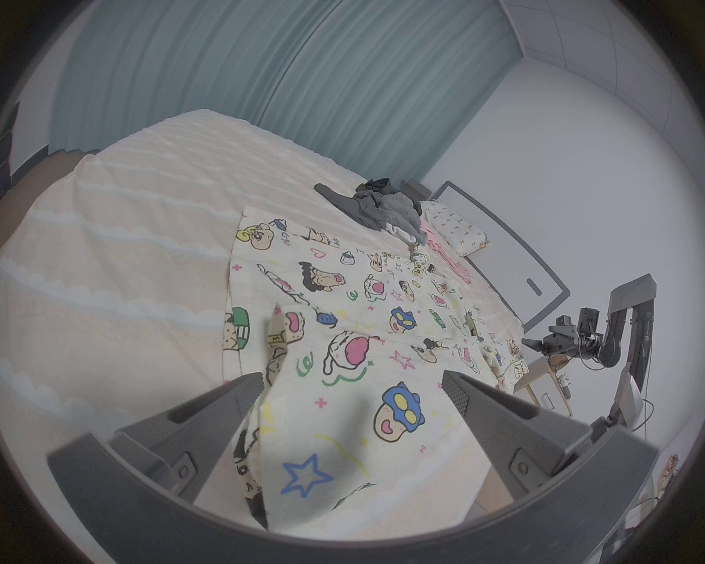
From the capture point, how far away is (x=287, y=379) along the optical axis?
0.108 metres

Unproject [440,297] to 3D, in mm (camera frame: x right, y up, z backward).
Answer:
(207, -36, -420)

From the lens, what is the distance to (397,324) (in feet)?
0.811

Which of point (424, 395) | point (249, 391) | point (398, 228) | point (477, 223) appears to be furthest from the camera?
point (477, 223)

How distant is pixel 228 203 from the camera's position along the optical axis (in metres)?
0.223

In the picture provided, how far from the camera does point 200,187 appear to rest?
0.212 metres

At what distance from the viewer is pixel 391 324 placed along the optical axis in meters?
0.240

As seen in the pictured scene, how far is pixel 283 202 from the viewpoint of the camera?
1.039ft

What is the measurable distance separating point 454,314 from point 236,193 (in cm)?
48.7

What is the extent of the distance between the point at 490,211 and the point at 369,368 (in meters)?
1.775

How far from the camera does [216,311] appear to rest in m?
0.128

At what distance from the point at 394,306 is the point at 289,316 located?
19.0 cm

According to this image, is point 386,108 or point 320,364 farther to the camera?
point 386,108

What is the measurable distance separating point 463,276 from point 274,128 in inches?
56.77

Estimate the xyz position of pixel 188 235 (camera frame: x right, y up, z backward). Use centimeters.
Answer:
(-16.5, 4.7, -15.4)

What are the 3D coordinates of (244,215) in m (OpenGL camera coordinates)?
(-0.133, 0.083, -0.212)

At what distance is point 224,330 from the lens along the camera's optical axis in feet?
0.399

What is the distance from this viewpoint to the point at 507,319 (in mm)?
854

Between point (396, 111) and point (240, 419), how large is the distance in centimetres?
188.3

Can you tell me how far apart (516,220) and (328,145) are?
158.0cm

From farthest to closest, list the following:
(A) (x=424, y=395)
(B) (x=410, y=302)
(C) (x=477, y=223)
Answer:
(C) (x=477, y=223) > (B) (x=410, y=302) > (A) (x=424, y=395)

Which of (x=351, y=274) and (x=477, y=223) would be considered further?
(x=477, y=223)

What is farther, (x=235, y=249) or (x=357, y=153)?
(x=357, y=153)
